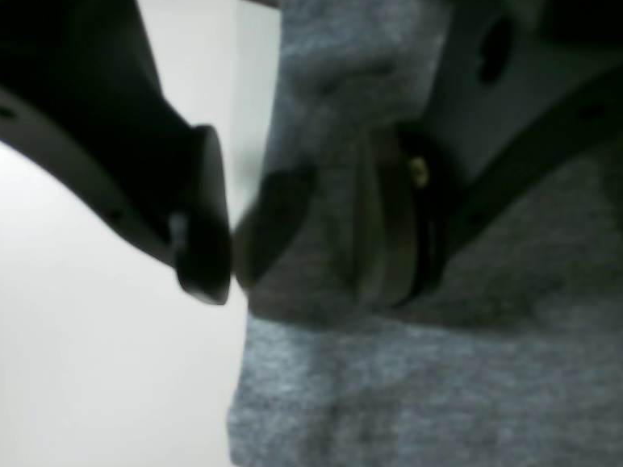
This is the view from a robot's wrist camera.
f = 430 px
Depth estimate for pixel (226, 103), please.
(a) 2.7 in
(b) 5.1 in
b

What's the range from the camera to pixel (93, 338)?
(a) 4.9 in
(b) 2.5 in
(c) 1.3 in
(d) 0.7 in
a

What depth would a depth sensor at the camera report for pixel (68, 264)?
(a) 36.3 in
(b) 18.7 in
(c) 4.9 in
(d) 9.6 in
c

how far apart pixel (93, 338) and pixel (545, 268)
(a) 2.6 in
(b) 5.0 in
b

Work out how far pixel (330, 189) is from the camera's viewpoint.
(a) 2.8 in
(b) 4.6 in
b

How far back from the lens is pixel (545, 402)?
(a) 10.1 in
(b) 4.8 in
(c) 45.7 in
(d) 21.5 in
b

